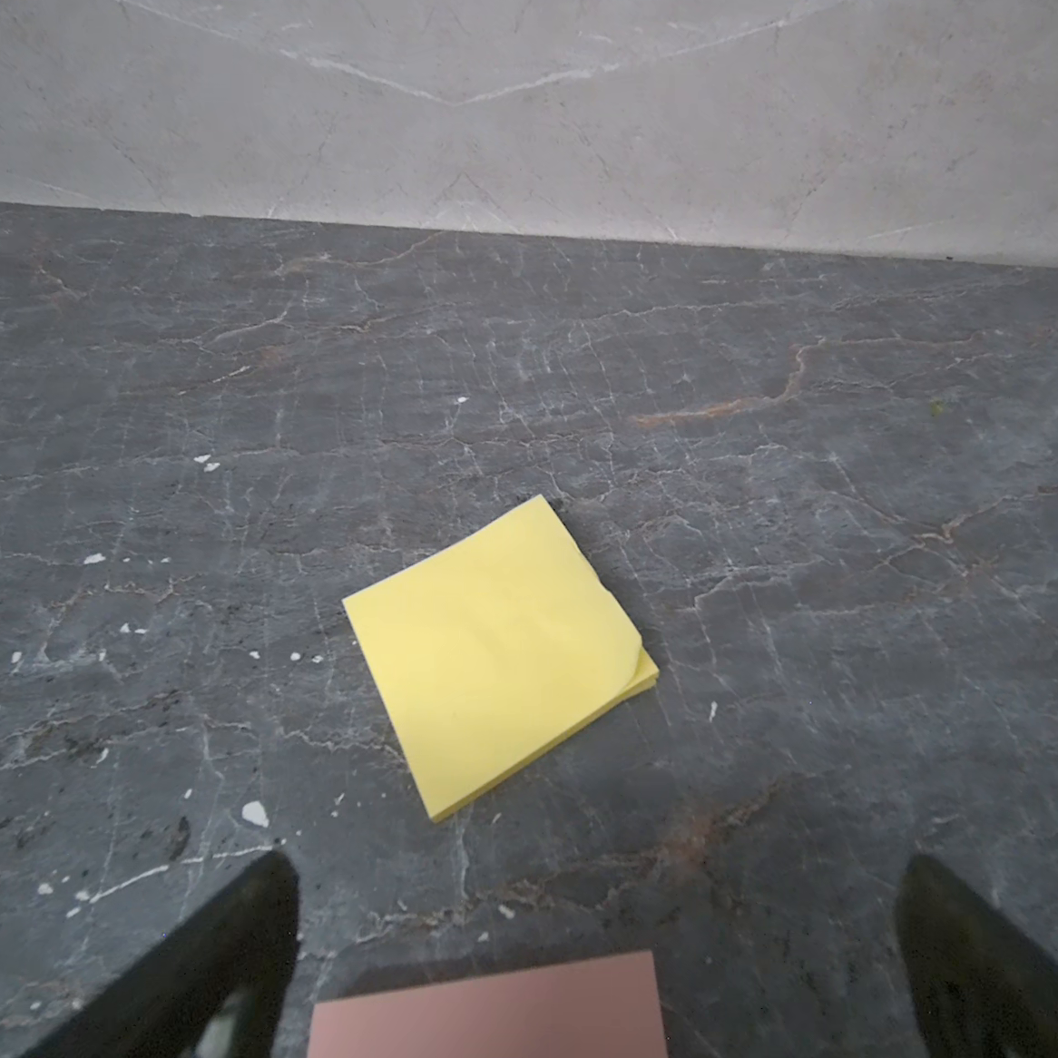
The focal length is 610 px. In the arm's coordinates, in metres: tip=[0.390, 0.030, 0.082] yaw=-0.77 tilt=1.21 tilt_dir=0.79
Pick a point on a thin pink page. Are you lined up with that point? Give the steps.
Thin pink page: pixel (558, 1020)
Spot straight below the gripper: (601, 968)
Offset right in the image: about -0.011 m
Offset up in the image: about -0.009 m
Image right, in the arm's axes = (cos(yaw), sin(yaw)) = (cos(-0.77), sin(-0.77)) = (0.718, -0.696)
Image up, in the arm's axes = (-sin(yaw), cos(yaw)) = (0.696, 0.718)
Move = offset right * image right + offset up * image up = -0.011 * (0.718, -0.696) + (-0.009) * (0.696, 0.718) = (-0.014, 0.001) m
Target = tip + move = (0.390, 0.030) + (-0.014, 0.001) = (0.376, 0.031) m
Distance to move = sqrt((-0.014)^2 + 0.001^2) = 0.014 m
Lined up (within 0.02 m)? 0.014 < 0.02, so yes
